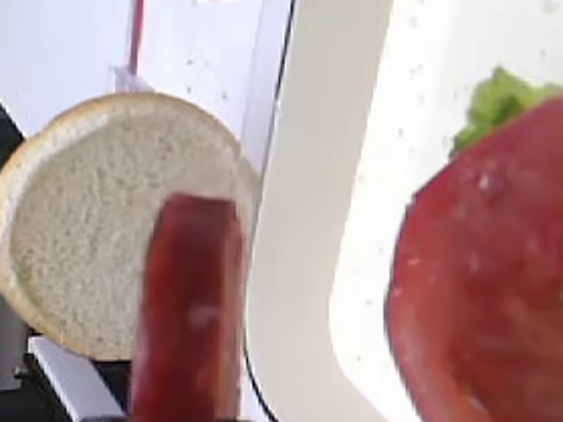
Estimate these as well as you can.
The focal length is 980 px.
Point (x=239, y=101) — depth? Answer in a sentence. Looking through the camera, point (x=239, y=101) is about 0.342 meters away.
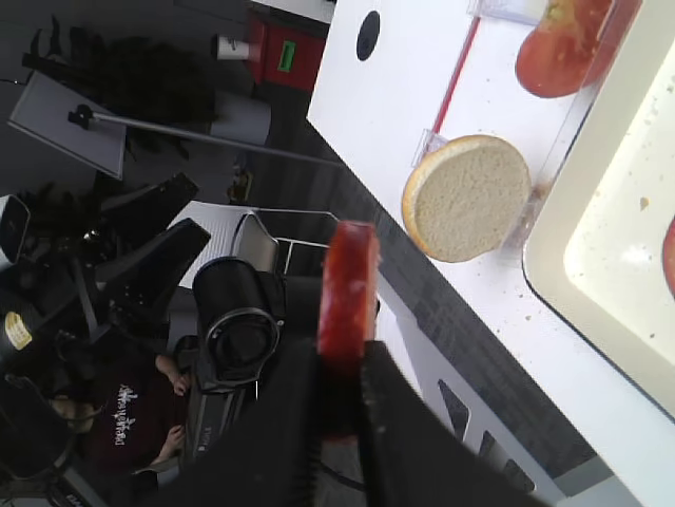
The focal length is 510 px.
Point (x=438, y=294) — depth? Answer in a sentence. Looking through the camera, point (x=438, y=294) is about 1.594 meters away.
